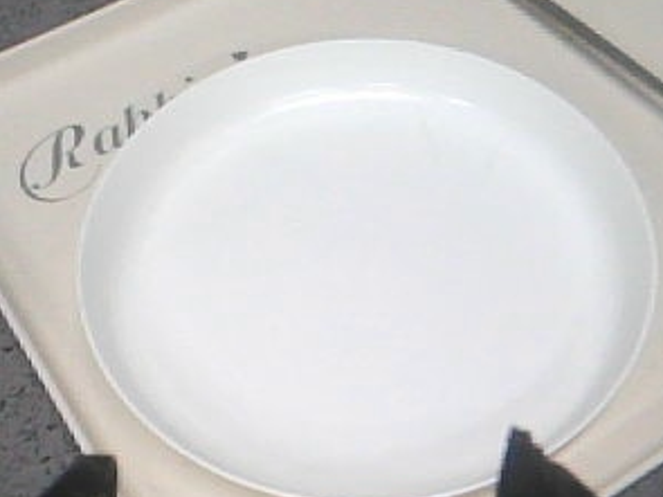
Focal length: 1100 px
> Figure out the depth difference between the spot at pixel column 144, row 82 and the closer spot at pixel column 223, row 401
0.087 meters.
> Estimate the distance between the camera and the spot at pixel column 659, row 367.
0.343 meters.
> Estimate the camera's range to the spot at pixel column 201, row 219.
0.382 meters.
> Need depth of the spot at pixel column 331, row 86 from the camera.
0.411 meters.
> Depth estimate for the spot at pixel column 73, row 491, please.
0.105 meters.
